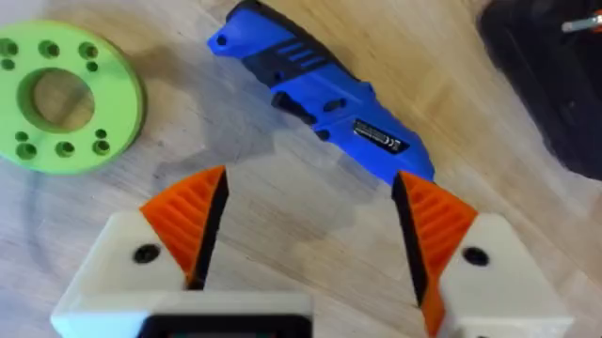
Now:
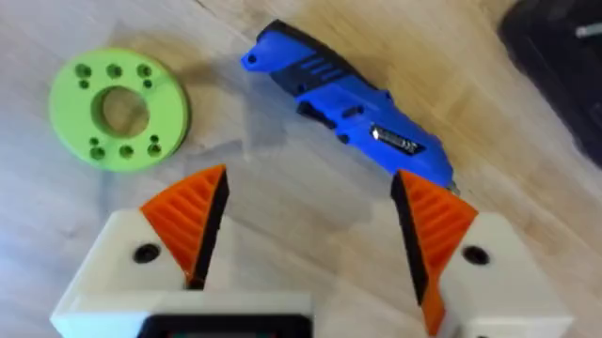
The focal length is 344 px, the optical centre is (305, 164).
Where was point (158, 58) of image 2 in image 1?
[106, 37]
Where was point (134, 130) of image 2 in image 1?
[75, 124]
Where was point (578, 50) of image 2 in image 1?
[559, 47]
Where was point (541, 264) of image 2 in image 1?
hidden
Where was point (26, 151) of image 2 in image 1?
out of view
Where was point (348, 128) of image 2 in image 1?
[329, 123]
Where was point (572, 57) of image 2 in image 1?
[551, 54]
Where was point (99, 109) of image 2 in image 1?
[29, 96]
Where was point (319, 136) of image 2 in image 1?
[294, 132]
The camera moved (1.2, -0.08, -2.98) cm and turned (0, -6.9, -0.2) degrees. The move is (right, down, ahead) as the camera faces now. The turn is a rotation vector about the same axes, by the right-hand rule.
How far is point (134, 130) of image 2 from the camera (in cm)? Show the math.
Same point in image 1: (75, 124)
Lens distortion: small
Without the rotation = (75, 124) rotated by (0, 6.9, 0.2) degrees = (131, 126)
Shift in y = 126 − 130 = -4 px, too small to triangulate
Depth by eye ≈ 26.6 cm
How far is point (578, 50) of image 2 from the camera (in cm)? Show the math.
Same point in image 1: (559, 47)
Lens distortion: small
Without the rotation = (559, 47) rotated by (0, 6.9, 0.2) degrees = (630, 36)
Shift in x = 630 − 578 = 52 px
Pixels from centre = 630 − 305 = 325 px
Depth = (focal length × move right − pixels from centre × move ahead) / shift = (344 × 1.2 − 325 × (-2.98)) / 52 = (412.8 − (-968.5)) / 52 = 1381.3 / 52 = 26.6 cm
